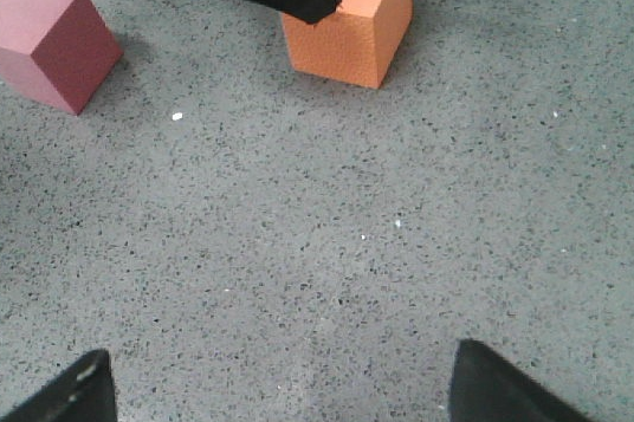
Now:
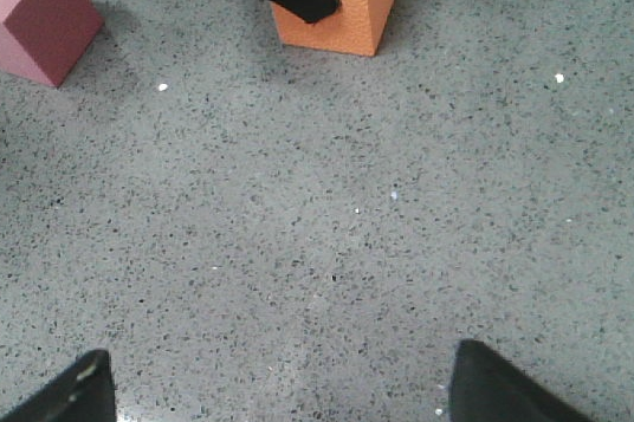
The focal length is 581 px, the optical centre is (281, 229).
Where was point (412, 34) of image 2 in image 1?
[416, 70]
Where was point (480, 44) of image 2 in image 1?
[481, 80]
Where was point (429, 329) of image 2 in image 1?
[431, 352]
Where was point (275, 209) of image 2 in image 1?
[284, 235]
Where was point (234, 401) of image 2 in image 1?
[245, 418]
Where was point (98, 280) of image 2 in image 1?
[115, 300]
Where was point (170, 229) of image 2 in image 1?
[185, 252]
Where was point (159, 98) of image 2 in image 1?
[175, 127]
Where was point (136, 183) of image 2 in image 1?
[152, 208]
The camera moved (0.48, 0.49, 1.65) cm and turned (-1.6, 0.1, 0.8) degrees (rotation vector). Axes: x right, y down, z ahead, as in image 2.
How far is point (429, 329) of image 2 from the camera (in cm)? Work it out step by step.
In image 1: (431, 352)
Lens distortion: small
Corrected for the turn = (431, 352) rotated by (1.6, -0.1, -0.8) degrees = (431, 333)
Disparity in y = 333 - 329 = 4 px, too small to triangulate
Depth by eye: about 27.5 cm
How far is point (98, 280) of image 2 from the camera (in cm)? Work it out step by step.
In image 1: (115, 300)
Lens distortion: small
Corrected for the turn = (115, 300) rotated by (1.6, -0.1, -0.8) degrees = (115, 286)
Disparity in x = 115 - 98 = 17 px
Pixels from centre = 115 - 281 = -166 px
Depth = (focal length * move right - pixels from centre * move ahead) / disparity = (581 * 0.48 - (-166) * 1.65) / 17 = (278.88 - (-273.9)) / 17 = 552.78 / 17 = 32.5 cm
